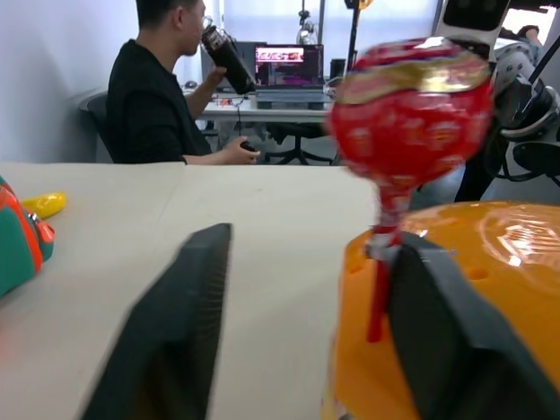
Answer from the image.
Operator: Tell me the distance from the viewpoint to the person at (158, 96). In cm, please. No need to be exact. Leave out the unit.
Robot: 90
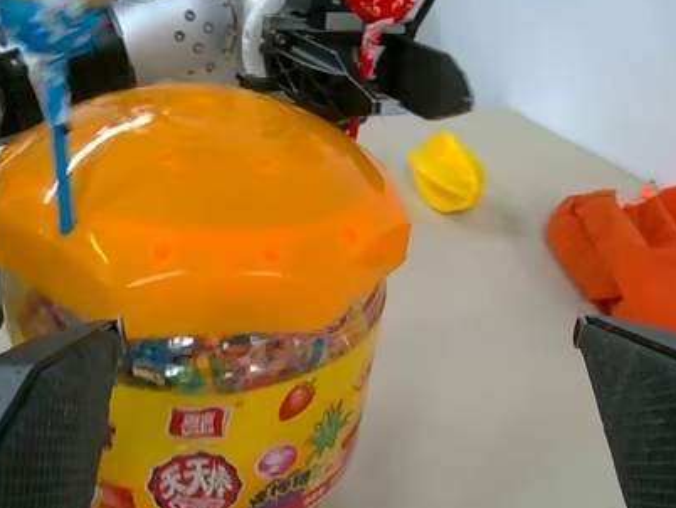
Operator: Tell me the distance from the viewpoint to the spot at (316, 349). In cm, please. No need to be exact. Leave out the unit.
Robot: 20
